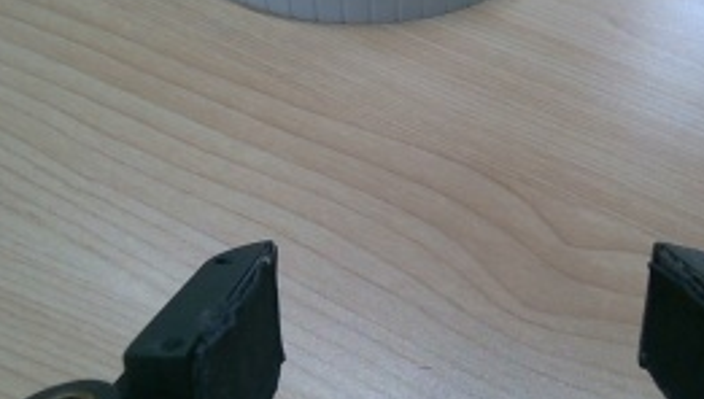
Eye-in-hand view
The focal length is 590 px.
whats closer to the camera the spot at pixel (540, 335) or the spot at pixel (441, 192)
spot at pixel (540, 335)
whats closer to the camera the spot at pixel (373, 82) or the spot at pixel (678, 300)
spot at pixel (678, 300)
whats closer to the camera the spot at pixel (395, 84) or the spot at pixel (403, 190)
spot at pixel (403, 190)
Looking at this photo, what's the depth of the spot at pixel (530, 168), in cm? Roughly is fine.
18
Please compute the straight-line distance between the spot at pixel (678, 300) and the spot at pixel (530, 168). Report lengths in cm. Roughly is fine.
10
